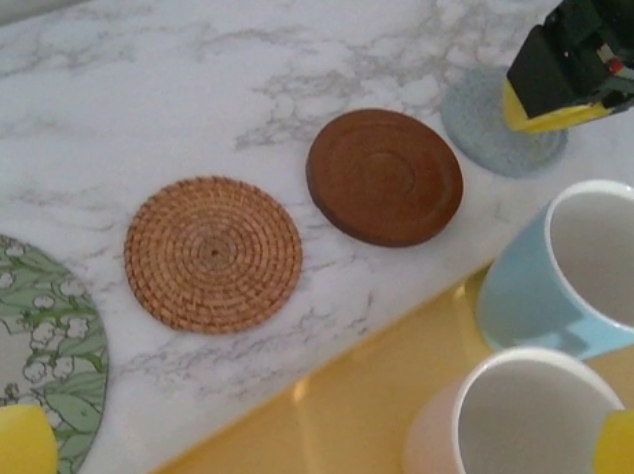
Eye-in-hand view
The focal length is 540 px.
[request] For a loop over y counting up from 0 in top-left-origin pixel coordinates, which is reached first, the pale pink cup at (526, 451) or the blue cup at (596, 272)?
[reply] The blue cup.
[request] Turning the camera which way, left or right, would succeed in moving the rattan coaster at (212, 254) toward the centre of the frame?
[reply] Left.
